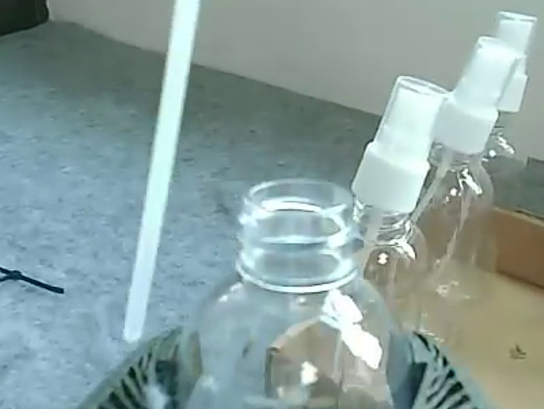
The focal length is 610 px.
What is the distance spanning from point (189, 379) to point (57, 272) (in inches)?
10.34

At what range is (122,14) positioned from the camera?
2.190 ft

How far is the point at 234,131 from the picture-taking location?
49.8cm

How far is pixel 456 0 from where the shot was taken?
1.476ft

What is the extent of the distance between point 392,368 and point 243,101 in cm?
46.2

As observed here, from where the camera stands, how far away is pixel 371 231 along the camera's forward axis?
0.685 ft

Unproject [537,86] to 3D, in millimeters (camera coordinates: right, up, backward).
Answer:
(193, 86, -438)

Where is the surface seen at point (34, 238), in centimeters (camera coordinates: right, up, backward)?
(-14.2, -2.1, -37.8)

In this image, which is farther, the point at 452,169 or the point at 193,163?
the point at 193,163

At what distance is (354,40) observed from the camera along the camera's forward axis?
0.512 meters

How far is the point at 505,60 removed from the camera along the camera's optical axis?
0.222 meters

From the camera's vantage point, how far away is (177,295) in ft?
1.083

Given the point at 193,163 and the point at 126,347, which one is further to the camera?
the point at 193,163

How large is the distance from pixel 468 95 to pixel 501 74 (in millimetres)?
14

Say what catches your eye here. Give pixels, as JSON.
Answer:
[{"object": "clear bottle", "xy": [296, 368]}, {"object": "black cable tie", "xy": [15, 275]}]

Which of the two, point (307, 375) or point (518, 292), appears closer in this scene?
point (307, 375)

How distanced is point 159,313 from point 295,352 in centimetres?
22.7

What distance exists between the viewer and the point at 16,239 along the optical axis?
37.7cm
